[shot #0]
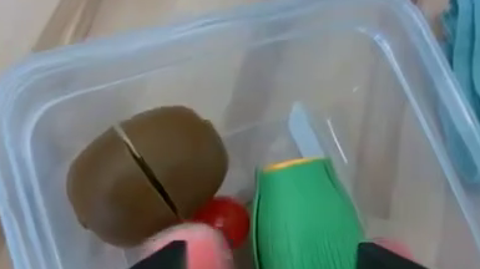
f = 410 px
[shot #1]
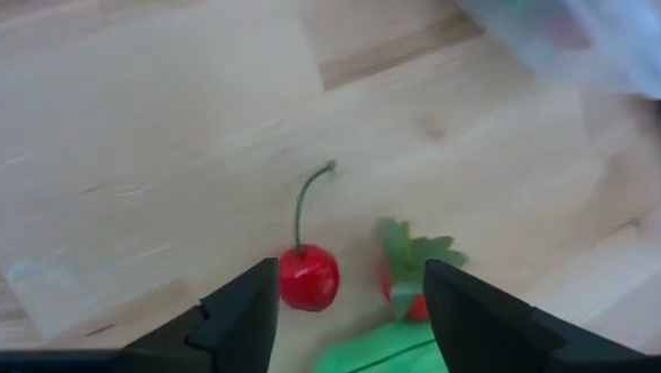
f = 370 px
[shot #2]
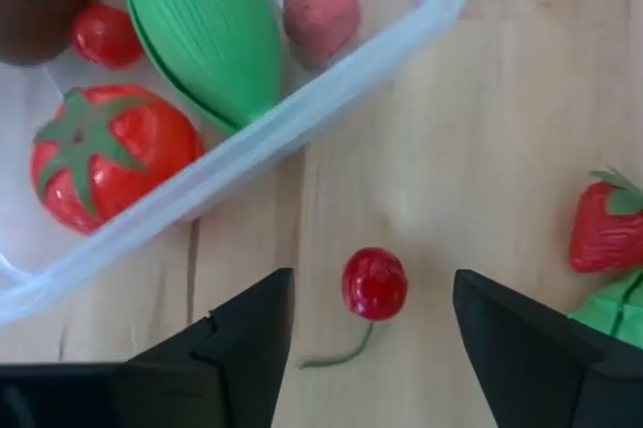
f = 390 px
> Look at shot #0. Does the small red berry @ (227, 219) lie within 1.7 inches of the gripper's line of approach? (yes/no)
Yes
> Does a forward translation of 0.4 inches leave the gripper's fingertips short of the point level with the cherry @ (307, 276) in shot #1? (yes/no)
Yes
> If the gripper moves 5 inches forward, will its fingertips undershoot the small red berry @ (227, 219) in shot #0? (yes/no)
No
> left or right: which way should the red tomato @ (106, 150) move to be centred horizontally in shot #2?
Right
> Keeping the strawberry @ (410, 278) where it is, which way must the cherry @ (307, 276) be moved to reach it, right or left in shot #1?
Right
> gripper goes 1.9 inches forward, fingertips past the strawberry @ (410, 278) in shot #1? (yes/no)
Yes
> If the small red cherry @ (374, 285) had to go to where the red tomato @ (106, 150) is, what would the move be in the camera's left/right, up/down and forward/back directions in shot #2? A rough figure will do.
Left: 3 inches, up: 2 inches, back: 1 inch
